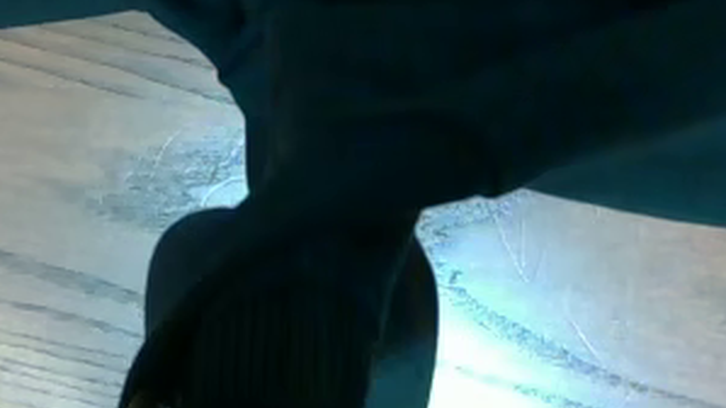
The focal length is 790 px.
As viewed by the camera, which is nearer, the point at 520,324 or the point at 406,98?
the point at 406,98

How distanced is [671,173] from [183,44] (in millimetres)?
155

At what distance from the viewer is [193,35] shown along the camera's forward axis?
9.95 inches

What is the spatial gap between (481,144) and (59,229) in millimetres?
154

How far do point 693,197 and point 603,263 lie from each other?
0.036 meters

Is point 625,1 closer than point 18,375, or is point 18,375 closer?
point 625,1

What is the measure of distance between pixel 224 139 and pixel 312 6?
59 mm

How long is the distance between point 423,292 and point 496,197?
47 millimetres

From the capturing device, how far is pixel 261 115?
10.16 inches

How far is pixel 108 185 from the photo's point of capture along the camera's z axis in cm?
27.5

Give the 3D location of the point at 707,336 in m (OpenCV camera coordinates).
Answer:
(0.108, 0.042, 0.283)

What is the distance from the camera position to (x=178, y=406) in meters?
0.086

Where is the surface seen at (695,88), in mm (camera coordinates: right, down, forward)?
(88, -32, 232)

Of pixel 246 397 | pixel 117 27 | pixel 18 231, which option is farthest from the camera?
pixel 18 231

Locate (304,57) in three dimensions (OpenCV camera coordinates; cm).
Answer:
(-1.8, -4.4, 23.5)

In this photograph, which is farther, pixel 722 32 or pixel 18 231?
pixel 18 231

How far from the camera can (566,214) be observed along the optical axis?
10.76 inches

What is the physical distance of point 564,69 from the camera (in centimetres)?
23.3

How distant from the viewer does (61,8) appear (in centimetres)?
25.5

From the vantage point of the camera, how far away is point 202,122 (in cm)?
26.8

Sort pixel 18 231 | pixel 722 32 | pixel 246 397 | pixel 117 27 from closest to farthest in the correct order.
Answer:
pixel 246 397 < pixel 722 32 < pixel 117 27 < pixel 18 231

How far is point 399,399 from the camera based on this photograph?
0.939 ft

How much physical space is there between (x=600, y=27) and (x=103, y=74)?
15.9 cm
